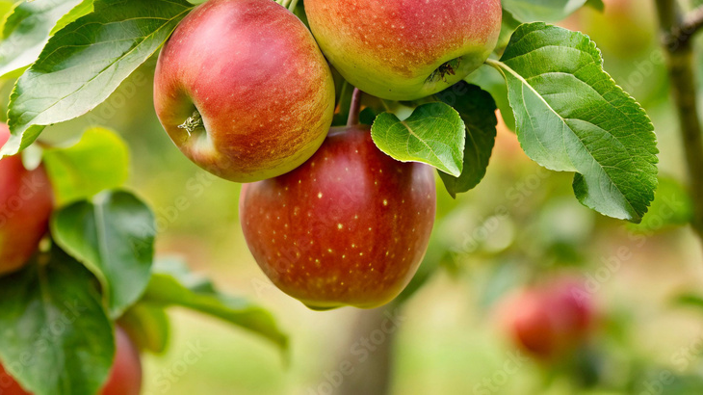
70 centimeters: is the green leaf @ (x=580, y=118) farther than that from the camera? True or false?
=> False.
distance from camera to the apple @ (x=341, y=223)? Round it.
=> 40 centimeters.
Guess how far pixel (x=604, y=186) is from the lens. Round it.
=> 38 centimeters.
